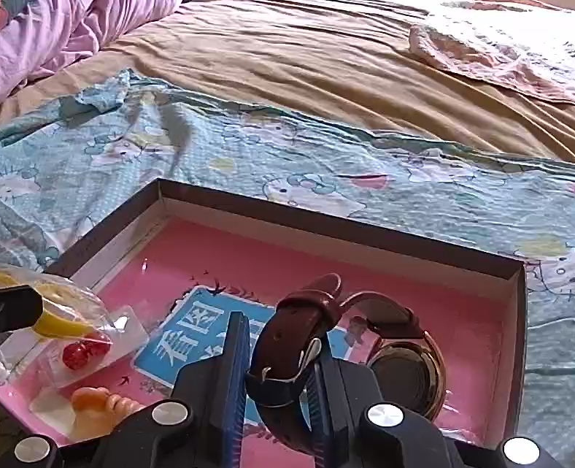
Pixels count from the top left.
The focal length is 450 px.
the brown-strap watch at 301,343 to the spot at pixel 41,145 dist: 572 mm.
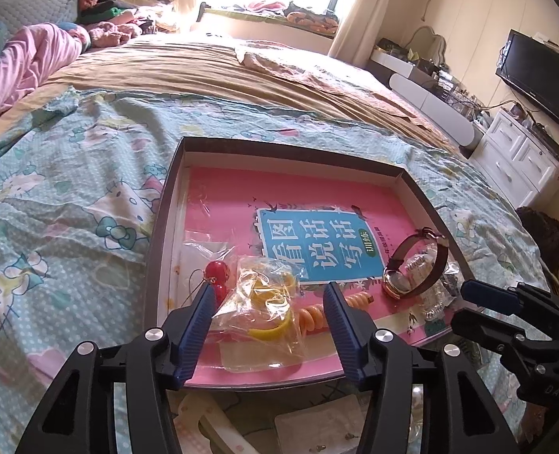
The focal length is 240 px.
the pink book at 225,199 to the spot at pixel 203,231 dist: 46 mm.
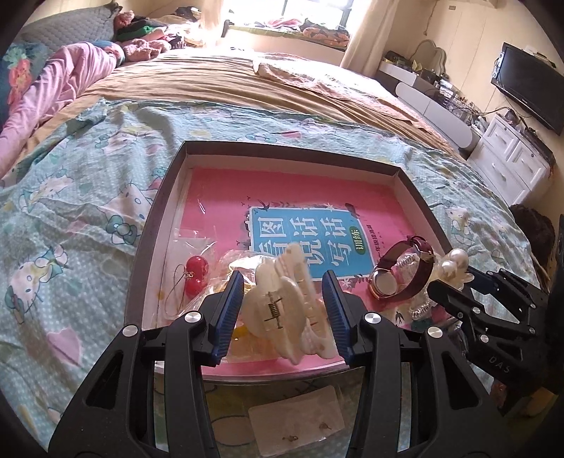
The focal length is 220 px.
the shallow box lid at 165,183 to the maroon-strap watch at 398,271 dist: 237 mm.
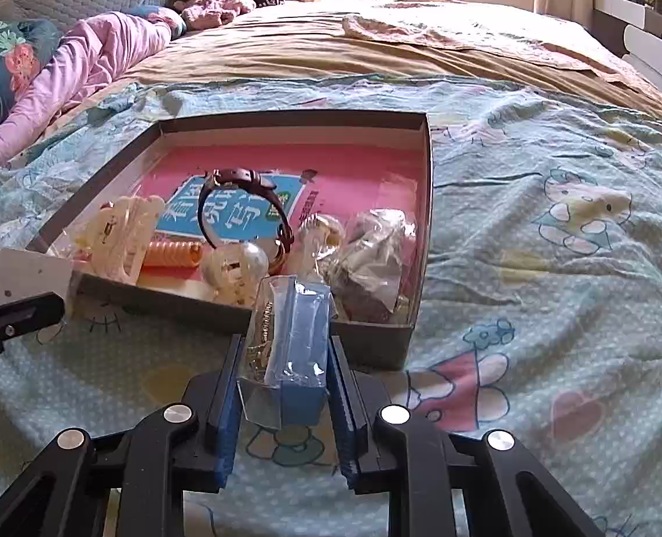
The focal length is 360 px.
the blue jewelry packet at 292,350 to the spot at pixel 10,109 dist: 833 mm.
